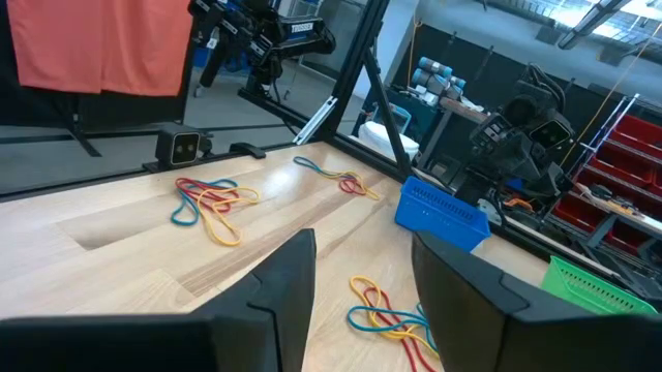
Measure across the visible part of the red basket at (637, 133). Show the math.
Real span ≈ 25.2 cm
Opposite edges: (635, 148), (646, 121)
Span in pixels = sqrt((646 - 635)^2 + (148 - 121)^2) = 29 px
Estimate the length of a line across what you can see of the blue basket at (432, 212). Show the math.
Real span ≈ 13.9 cm
Opposite edges: (401, 198), (485, 237)
Span in pixels = sqrt((485 - 401)^2 + (237 - 198)^2) = 93 px
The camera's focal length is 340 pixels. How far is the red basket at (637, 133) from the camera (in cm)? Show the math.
Distance = focal length * real span / span in pixels = 340 * 25.2 / 29 = 295.4 cm
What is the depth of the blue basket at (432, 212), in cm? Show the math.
Distance = focal length * real span / span in pixels = 340 * 13.9 / 93 = 50.8 cm
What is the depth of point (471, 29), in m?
3.715
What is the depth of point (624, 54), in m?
3.140
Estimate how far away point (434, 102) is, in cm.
268.7
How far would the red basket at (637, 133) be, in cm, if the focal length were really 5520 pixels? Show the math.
Distance = focal length * real span / span in pixels = 5520 * 25.2 / 29 = 4796.7 cm
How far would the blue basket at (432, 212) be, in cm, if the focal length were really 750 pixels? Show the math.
Distance = focal length * real span / span in pixels = 750 * 13.9 / 93 = 112.1 cm
